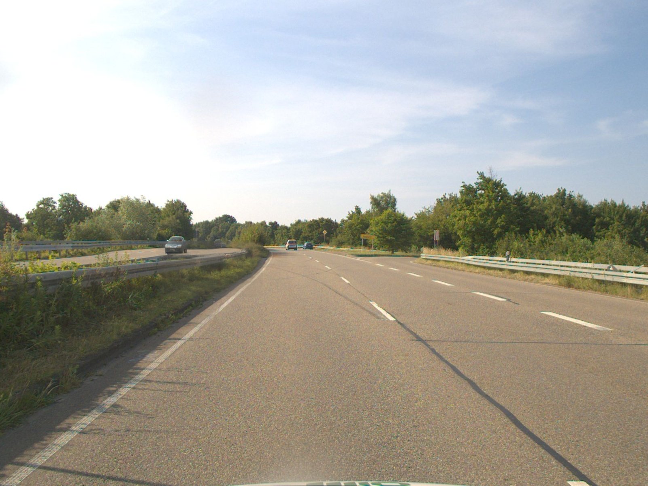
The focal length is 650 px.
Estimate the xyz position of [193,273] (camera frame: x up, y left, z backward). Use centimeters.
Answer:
(-114, 517, -2594)

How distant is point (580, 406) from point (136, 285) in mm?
10504

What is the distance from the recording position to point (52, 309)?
9.08 meters

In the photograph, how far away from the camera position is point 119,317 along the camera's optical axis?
11166 mm

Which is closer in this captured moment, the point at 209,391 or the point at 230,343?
the point at 209,391

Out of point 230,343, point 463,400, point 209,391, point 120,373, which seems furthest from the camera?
point 230,343

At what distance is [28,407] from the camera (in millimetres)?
5688

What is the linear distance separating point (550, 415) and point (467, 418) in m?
0.78

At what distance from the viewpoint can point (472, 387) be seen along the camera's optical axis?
687 centimetres

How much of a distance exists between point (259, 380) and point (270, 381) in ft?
0.43

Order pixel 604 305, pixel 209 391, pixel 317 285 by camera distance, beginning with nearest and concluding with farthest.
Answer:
pixel 209 391 → pixel 604 305 → pixel 317 285

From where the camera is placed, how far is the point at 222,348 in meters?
9.33

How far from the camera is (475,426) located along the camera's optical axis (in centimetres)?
546

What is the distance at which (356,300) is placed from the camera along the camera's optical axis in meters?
17.0

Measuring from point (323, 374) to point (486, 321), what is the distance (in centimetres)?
594

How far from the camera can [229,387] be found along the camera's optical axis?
22.6 ft

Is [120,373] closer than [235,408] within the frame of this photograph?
No

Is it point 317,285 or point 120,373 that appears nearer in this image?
point 120,373

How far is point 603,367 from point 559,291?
13458 millimetres

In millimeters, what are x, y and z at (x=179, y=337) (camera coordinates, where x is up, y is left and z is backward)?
(-1428, 2277, -10305)

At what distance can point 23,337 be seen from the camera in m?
7.86

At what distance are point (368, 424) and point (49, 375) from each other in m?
3.25

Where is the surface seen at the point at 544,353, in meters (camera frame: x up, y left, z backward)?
(-1.48, -3.08, -9.16)
